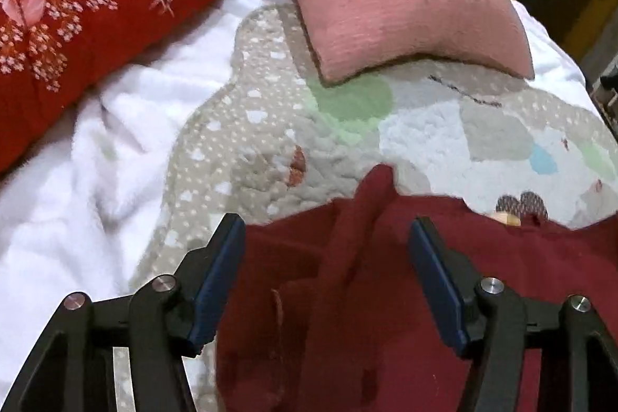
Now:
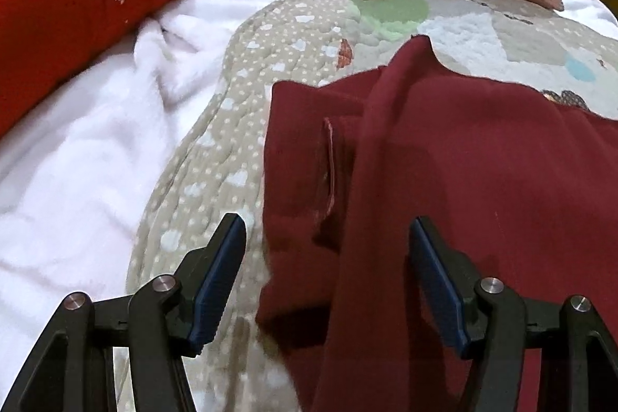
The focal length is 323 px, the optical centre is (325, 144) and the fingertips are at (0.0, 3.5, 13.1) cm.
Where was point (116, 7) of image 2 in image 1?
[50, 96]
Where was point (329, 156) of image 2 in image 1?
[276, 339]
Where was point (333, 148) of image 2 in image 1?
[283, 334]
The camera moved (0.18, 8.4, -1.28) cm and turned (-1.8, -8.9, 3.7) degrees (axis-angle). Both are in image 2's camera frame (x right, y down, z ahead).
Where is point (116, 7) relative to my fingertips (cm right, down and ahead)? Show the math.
Match in image 1: (50, 96)
Lens distortion: too large to triangulate
Estimated depth ≈ 20.7 cm
Right of the camera ≈ -17.1 cm
Down from the camera ≈ -11.2 cm
Offset = (right, down, depth) - fingertips = (-17.1, -11.2, 20.7) - (0.0, 3.5, 13.1) = (-17.1, -14.7, 7.6) cm
Is that point where the fingertips would close? no
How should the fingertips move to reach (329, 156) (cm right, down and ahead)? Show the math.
Match in image 1: (276, 339)
Lens distortion: too large to triangulate
Estimated depth ≈ 15.2 cm
Right of the camera = (x - centre x) × depth / focal length = (329 - 325) × 15.2 / 323 = 0.2 cm
Down from the camera = (y - centre y) × depth / focal length = (156 - 144) × 15.2 / 323 = 0.6 cm
Offset = (right, down, depth) - fingertips = (0.2, 0.6, 15.2) - (0.0, 3.5, 13.1) = (0.2, -2.9, 2.1) cm
Is that point where the fingertips would close? no
